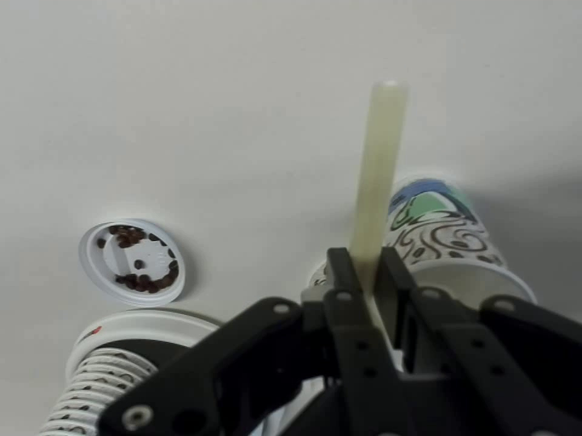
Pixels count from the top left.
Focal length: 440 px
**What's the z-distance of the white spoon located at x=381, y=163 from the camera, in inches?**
Estimated at 5.8in.

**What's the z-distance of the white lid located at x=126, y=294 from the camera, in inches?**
Estimated at 16.7in.

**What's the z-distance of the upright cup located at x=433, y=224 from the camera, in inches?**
Estimated at 10.1in.

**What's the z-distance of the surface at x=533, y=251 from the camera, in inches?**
Estimated at 13.6in.

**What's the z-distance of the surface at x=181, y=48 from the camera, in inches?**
Estimated at 11.4in.

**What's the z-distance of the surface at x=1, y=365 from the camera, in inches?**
Estimated at 21.4in.

